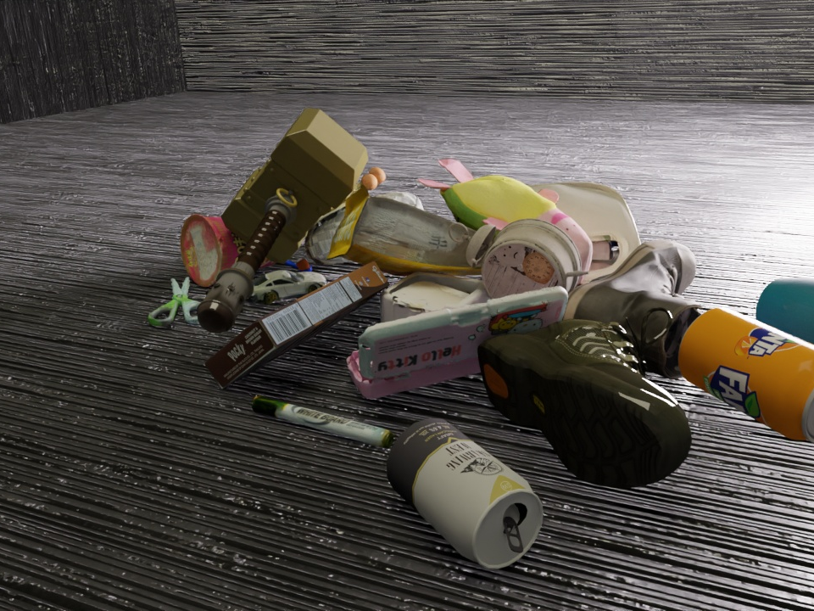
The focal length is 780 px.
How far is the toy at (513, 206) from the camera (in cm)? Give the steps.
Opposite edges: (419, 180), (593, 251)
Actual size ≈ 23.0 cm
Apparent size = √((593 − 419)² + (251 − 180)²) = 188 px
Depth = focal length × actual size ÷ apparent size = 780 × 23.0 ÷ 188 = 95.4 cm
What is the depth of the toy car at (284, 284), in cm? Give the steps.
Opposite edges: (250, 297), (326, 281)
Actual size ≈ 10.0 cm
Apparent size = √((326 − 250)² + (297 − 281)²) = 78 px
Depth = focal length × actual size ÷ apparent size = 780 × 10.0 ÷ 78 = 100.0 cm
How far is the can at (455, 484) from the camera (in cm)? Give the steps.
Opposite edges: (402, 432), (527, 551)
Actual size ≈ 12.1 cm
Apparent size = √((527 − 402)² + (551 − 432)²) = 173 px
Depth = focal length × actual size ÷ apparent size = 780 × 12.1 ÷ 173 = 54.6 cm
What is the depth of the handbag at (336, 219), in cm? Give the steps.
Opposite edges: (311, 261), (411, 193)
Actual size ≈ 17.3 cm
Apparent size = √((411 − 311)² + (261 − 193)²) = 121 px
Depth = focal length × actual size ÷ apparent size = 780 × 17.3 ÷ 121 = 111.5 cm
